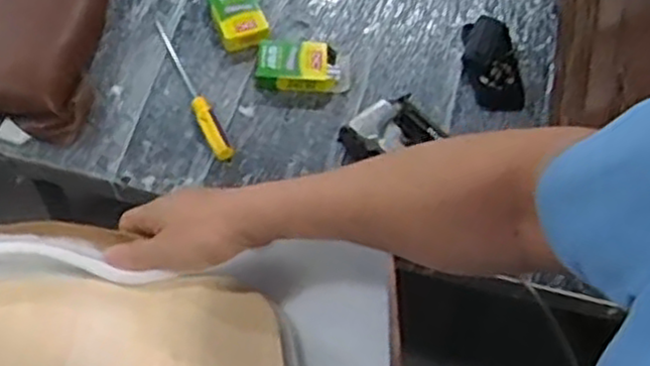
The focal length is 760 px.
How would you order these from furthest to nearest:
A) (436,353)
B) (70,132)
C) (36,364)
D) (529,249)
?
(436,353)
(70,132)
(36,364)
(529,249)

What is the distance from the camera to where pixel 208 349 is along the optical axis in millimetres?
598

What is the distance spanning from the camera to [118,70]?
1.200m

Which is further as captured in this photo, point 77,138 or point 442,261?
point 77,138

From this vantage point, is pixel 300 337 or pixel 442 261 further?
pixel 300 337

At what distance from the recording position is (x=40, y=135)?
1120mm

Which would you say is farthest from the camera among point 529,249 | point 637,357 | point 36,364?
point 36,364

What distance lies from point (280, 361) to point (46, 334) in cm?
18.5

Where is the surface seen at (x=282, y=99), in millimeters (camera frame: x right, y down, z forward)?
(-67, -132, 1201)

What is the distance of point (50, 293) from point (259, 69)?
65.6 centimetres

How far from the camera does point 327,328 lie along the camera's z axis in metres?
0.635

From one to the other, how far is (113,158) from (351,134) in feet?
1.165

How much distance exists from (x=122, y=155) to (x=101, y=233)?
50.8 centimetres

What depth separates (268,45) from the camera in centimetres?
120.6

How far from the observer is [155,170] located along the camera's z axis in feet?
3.682

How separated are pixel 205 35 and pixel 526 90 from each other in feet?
1.729

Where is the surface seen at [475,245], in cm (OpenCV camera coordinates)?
(10.1, 4.2, 51.2)

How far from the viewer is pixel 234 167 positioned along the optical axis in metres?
1.125

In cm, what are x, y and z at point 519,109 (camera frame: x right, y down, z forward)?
(30.6, -11.6, 120.6)

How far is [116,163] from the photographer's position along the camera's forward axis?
1.117m

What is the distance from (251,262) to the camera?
0.649 m

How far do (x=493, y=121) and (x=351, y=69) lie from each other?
240mm

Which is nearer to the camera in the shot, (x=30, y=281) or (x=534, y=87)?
(x=30, y=281)
